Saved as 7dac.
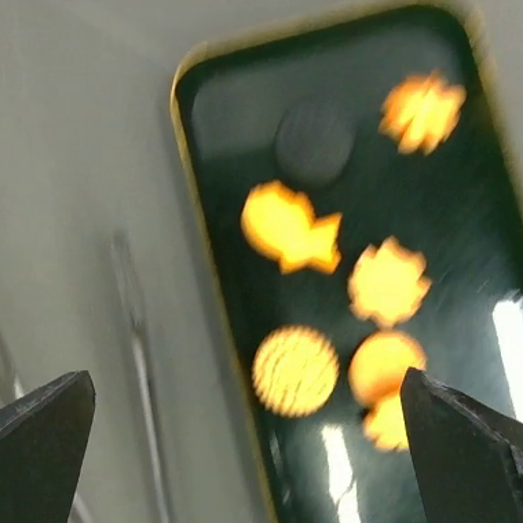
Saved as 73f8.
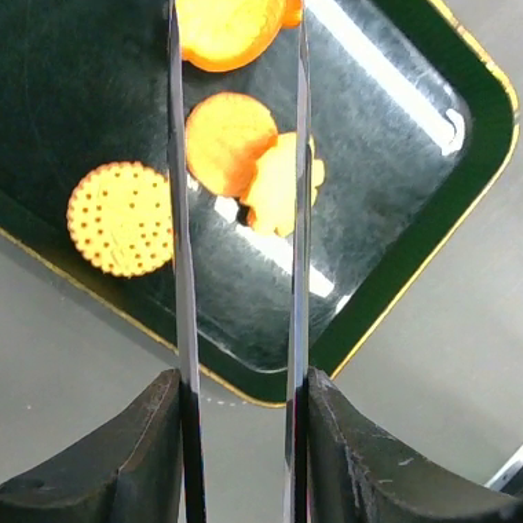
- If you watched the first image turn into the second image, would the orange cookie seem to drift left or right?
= left
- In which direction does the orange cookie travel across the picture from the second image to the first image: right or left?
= right
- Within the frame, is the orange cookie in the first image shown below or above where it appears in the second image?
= below
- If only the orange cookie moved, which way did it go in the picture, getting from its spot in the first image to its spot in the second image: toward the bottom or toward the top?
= toward the top
